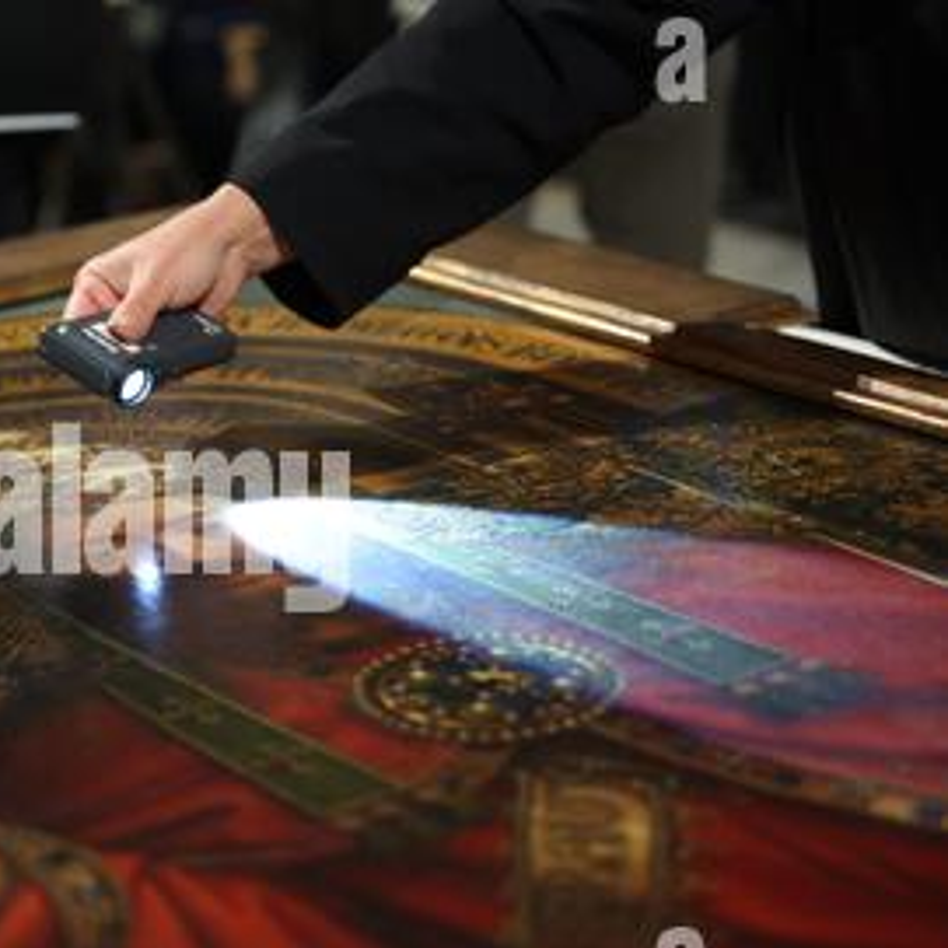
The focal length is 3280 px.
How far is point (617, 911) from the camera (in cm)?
122.7
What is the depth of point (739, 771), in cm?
131.1
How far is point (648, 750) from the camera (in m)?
1.324
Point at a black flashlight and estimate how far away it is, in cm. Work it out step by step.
Position in the image: (138, 358)
Edge pixels: (47, 358), (236, 348)
Apparent span = √((236 − 47)² + (358 − 348)²) = 189 px
Actual span ≈ 9.0 cm
Depth = focal length × actual span ÷ apparent span = 3280 × 9.0 ÷ 189 = 156.2 cm
